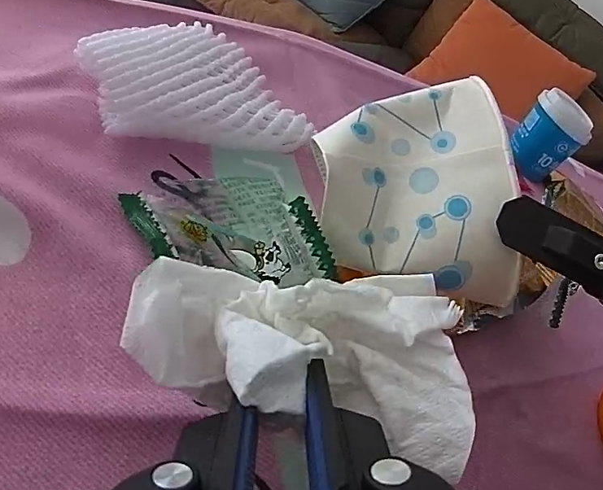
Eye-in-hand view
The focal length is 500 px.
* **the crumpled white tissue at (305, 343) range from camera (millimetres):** 121
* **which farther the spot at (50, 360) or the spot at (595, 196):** spot at (595, 196)
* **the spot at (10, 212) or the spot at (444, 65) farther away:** spot at (444, 65)
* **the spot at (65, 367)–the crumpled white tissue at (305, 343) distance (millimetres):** 67
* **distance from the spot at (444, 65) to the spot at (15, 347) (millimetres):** 1366
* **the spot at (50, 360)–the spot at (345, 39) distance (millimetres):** 1374
